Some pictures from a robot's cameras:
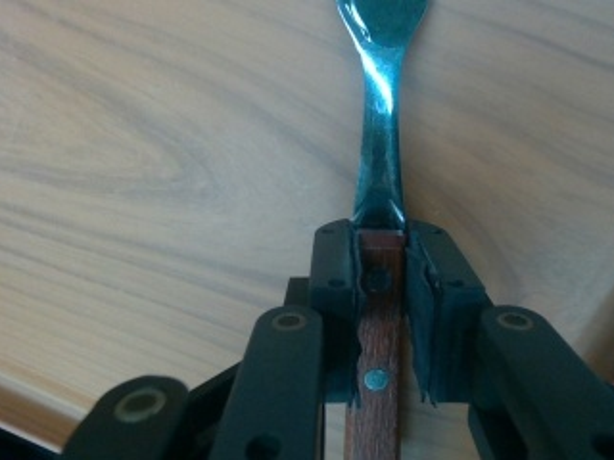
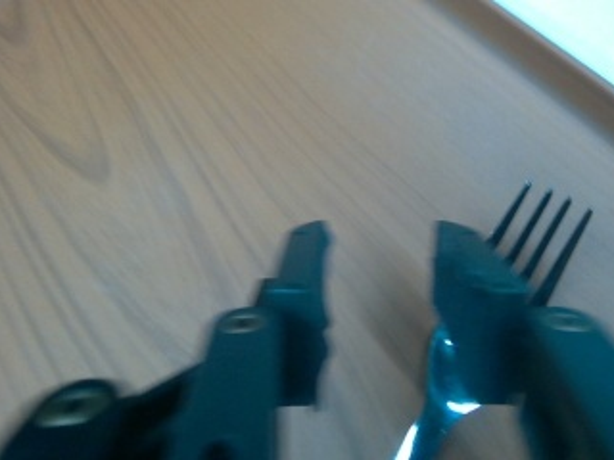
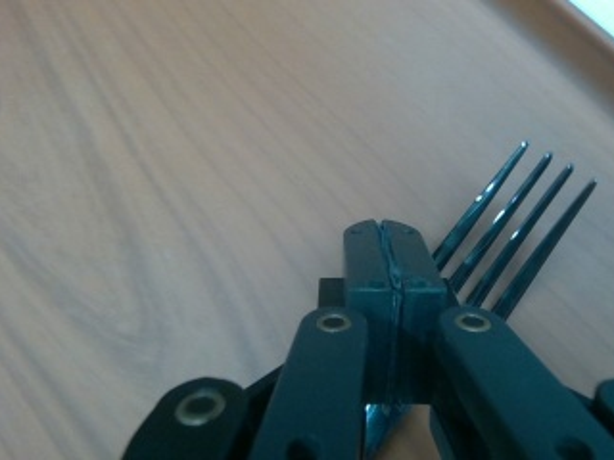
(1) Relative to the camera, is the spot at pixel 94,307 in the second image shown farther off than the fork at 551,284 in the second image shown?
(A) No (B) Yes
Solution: (B) Yes
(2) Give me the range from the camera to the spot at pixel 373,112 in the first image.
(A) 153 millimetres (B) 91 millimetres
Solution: (B) 91 millimetres
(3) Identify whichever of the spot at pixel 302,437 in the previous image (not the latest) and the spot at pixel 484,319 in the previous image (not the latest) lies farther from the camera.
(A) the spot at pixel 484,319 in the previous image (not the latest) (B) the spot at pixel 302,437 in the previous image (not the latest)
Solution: (B) the spot at pixel 302,437 in the previous image (not the latest)
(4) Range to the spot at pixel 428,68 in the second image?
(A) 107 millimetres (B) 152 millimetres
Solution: (B) 152 millimetres
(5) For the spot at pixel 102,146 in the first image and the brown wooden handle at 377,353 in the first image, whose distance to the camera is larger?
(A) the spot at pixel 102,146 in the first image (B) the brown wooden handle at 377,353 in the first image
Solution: (A) the spot at pixel 102,146 in the first image
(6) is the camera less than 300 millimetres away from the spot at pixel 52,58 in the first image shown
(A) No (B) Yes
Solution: (B) Yes
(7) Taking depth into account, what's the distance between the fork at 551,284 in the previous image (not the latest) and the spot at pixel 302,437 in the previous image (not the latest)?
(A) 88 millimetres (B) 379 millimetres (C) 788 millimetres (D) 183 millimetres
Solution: (A) 88 millimetres
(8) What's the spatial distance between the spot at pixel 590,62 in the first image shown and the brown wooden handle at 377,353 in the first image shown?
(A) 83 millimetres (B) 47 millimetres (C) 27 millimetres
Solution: (A) 83 millimetres
